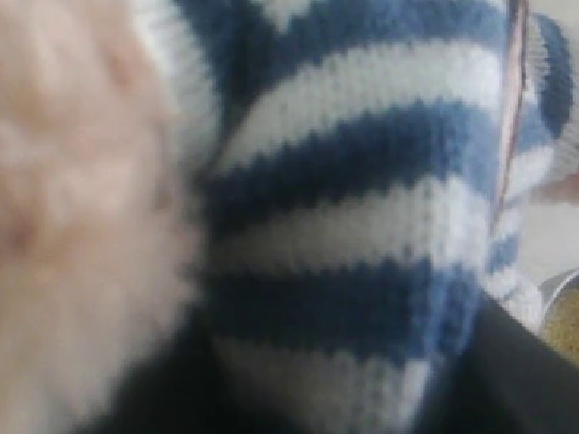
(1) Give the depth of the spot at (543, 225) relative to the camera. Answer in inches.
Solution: About 14.0 in from the camera.
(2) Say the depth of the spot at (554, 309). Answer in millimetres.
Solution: 279 mm from the camera.
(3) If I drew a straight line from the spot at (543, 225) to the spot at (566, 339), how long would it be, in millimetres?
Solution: About 90 mm, straight-line.
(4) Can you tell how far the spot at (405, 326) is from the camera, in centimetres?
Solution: Roughly 6.3 cm.
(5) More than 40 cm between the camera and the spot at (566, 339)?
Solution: No
